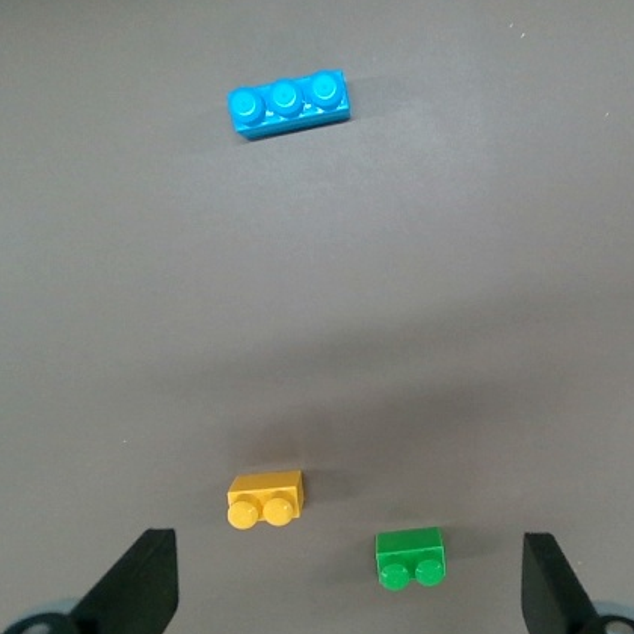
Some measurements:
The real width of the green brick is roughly 1.8in.
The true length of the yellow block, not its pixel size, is 2.6in.
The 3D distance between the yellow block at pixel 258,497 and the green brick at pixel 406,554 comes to 5.8in.
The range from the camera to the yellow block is 20.5in.
